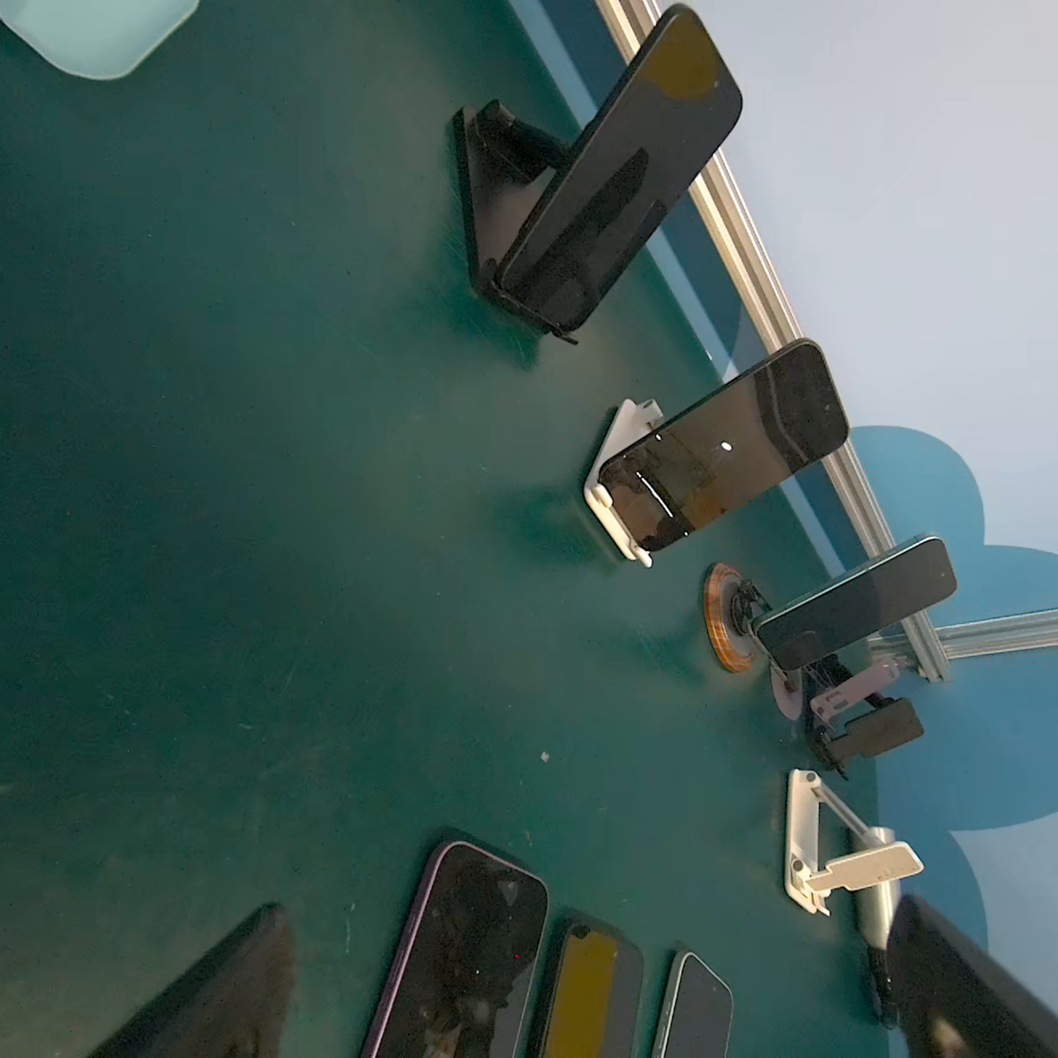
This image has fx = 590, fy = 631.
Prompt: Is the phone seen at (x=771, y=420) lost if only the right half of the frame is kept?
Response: no

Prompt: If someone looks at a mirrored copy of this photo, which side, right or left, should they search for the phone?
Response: left

